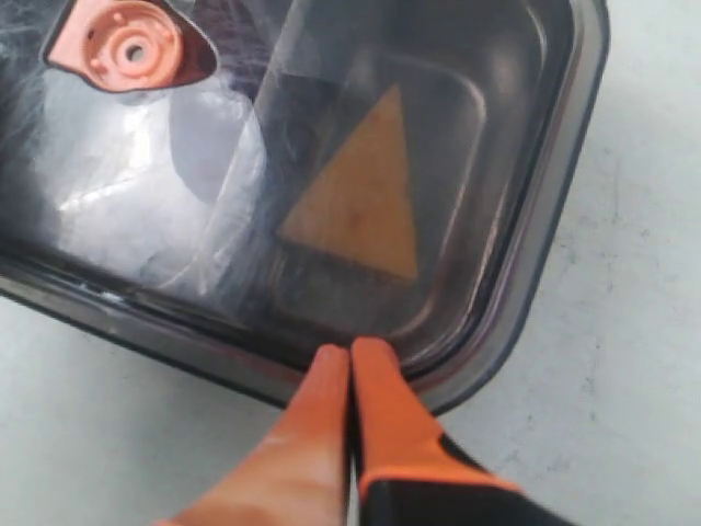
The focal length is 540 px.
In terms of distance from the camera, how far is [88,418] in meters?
0.195

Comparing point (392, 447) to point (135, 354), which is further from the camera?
point (135, 354)

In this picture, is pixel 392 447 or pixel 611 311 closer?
pixel 392 447

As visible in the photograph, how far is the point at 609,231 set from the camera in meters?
0.202

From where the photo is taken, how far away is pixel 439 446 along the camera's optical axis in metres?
0.077

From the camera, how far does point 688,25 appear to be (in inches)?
8.57

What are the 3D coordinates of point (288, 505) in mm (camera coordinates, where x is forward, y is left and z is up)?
(63, 7, -31)

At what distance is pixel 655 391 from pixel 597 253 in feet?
0.167

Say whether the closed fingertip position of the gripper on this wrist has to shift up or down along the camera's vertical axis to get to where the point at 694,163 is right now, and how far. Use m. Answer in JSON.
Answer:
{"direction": "up", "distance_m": 0.062}

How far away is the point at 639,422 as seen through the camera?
7.37 inches

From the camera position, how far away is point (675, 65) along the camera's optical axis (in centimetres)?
21.4

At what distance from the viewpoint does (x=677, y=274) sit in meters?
0.197

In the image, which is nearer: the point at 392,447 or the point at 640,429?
the point at 392,447

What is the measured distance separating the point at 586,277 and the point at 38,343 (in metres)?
0.202

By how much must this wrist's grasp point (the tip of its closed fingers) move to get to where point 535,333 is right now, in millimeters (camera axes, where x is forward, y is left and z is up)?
(75, -65, 0)

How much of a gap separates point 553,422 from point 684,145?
116 millimetres

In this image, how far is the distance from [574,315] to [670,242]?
0.045 metres

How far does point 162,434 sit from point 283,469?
140 millimetres

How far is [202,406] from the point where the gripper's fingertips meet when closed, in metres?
0.095

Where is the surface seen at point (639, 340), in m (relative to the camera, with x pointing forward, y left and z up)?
(0.193, -0.103, -0.036)

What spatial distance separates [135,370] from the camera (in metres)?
0.198

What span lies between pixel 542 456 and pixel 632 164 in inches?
4.42

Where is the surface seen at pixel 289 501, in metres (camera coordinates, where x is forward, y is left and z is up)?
(0.064, 0.007, -0.031)

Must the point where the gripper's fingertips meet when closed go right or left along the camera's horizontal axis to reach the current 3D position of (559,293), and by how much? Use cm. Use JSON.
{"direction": "right", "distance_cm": 7.5}

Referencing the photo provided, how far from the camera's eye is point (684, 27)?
21.7 centimetres
